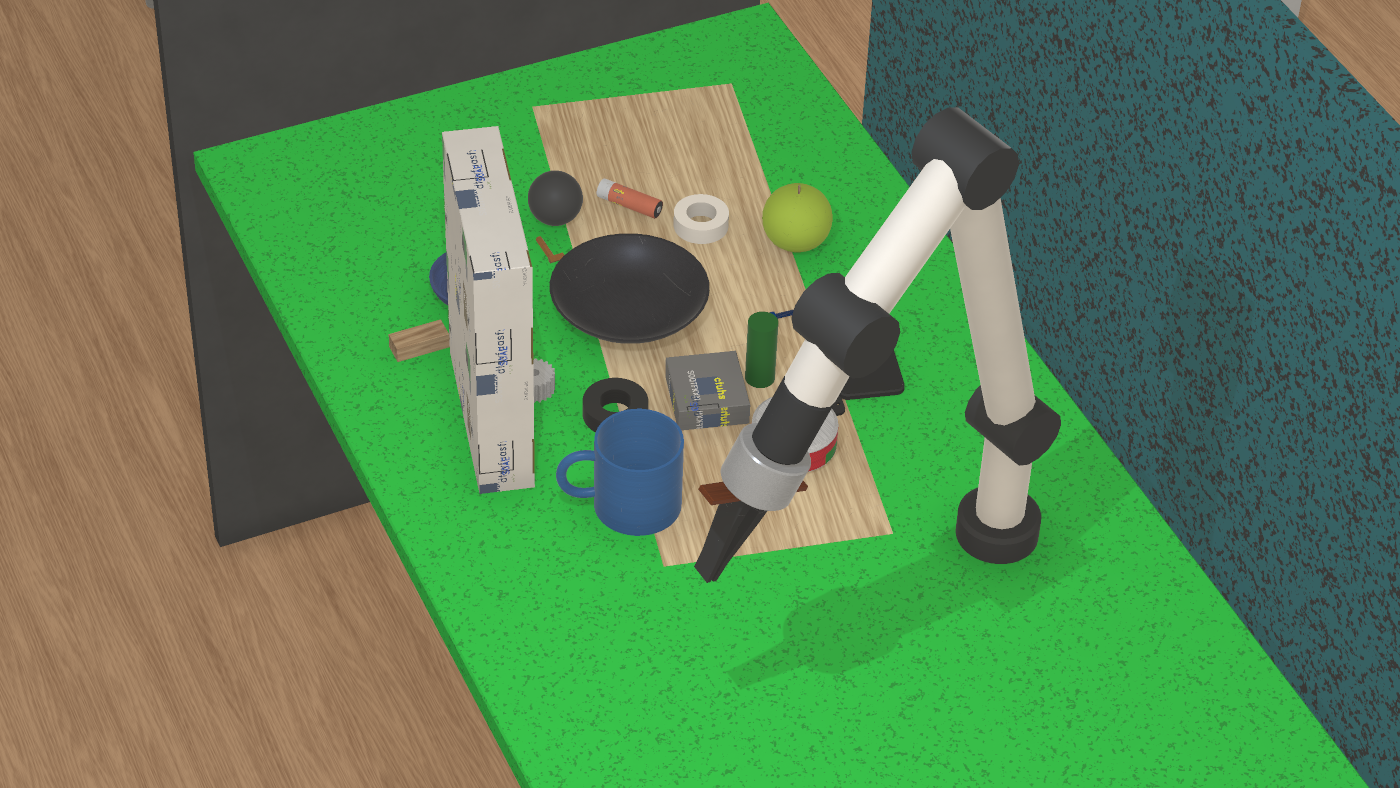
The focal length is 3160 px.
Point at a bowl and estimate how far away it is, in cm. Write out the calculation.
Pixel: (629, 288)
Edge pixels: (550, 288), (709, 288)
Size in pixels = 709 - 550 = 159 px
Real size ≈ 16.3 cm
Distance = focal length × real size / size in pixels = 3160 × 16.3 / 159 = 323.9 cm
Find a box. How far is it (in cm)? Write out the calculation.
Pixel: (489, 308)
Edge pixels: (484, 128), (497, 491)
Size in pixels = √((497 - 484)² + (491 - 128)²) = 363 px
Real size ≈ 35.1 cm
Distance = focal length × real size / size in pixels = 3160 × 35.1 / 363 = 305.6 cm
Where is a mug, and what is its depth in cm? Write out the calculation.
Pixel: (633, 472)
Edge pixels: (595, 432), (678, 515)
Size in pixels = √((678 - 595)² + (515 - 432)²) = 117 px
Real size ≈ 11.3 cm
Distance = focal length × real size / size in pixels = 3160 × 11.3 / 117 = 305.2 cm
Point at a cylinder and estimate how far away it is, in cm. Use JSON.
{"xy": [761, 349], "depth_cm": 313.7}
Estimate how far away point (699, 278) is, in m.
3.251
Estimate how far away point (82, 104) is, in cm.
450.6
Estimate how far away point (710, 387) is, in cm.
313.3
